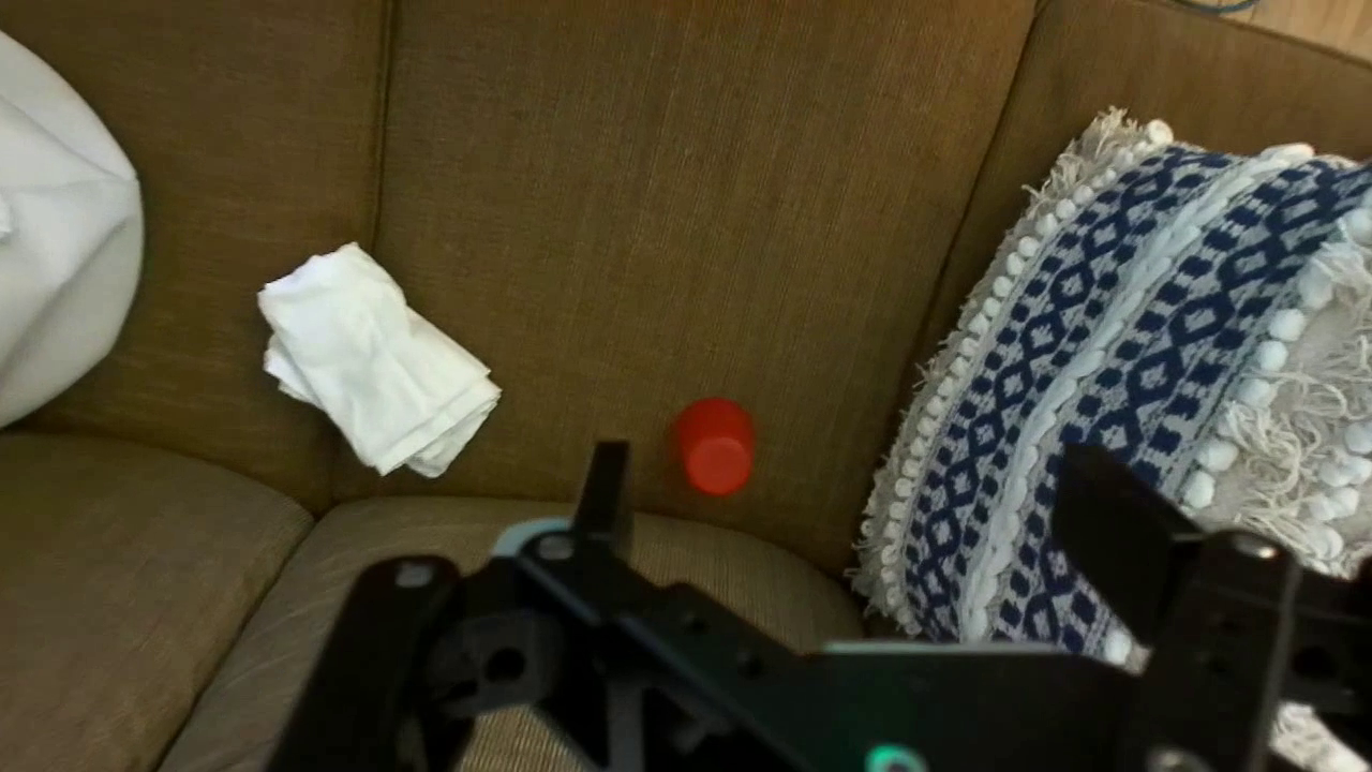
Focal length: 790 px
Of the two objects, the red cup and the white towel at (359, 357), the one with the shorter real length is the red cup.
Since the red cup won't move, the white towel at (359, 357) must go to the right in the image to meet it.
